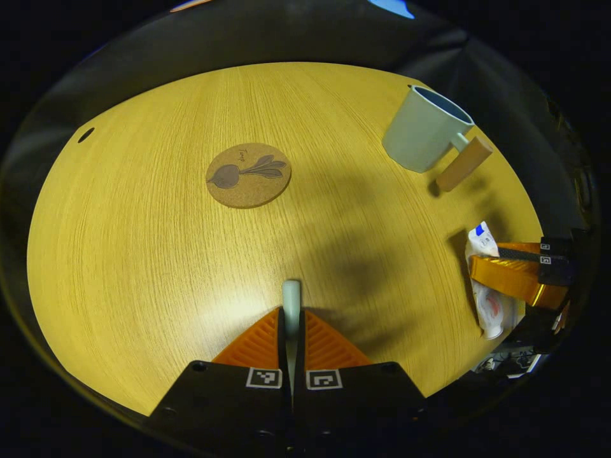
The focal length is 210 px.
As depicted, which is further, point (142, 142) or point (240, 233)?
point (142, 142)

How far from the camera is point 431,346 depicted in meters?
0.14

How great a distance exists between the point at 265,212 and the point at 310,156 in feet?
0.28

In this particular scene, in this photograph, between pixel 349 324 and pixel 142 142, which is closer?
pixel 349 324

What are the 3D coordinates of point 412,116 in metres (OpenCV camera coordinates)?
(0.103, -0.122, 0.146)

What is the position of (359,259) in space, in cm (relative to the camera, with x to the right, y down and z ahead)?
(4.4, 2.8, 16.2)

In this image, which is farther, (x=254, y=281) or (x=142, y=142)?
(x=142, y=142)

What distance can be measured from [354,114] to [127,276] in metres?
0.36

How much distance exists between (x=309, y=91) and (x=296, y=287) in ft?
1.07

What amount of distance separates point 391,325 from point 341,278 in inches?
2.59

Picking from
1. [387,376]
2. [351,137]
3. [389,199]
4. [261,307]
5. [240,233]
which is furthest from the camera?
[351,137]

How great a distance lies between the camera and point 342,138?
21.8cm

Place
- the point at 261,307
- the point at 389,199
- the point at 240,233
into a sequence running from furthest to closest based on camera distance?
1. the point at 389,199
2. the point at 240,233
3. the point at 261,307

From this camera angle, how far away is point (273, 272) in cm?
15.1

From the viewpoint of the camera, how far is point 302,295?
147 mm

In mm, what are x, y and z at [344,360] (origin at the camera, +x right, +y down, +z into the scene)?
(21, 74, 81)

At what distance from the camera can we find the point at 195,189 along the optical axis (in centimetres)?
17.1

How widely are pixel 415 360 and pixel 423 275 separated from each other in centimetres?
9.6

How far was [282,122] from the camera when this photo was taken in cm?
21.8

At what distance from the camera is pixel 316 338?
10.5 centimetres

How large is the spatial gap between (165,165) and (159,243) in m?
0.10

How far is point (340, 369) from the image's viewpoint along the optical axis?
67 millimetres

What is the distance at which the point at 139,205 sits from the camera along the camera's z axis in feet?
0.52
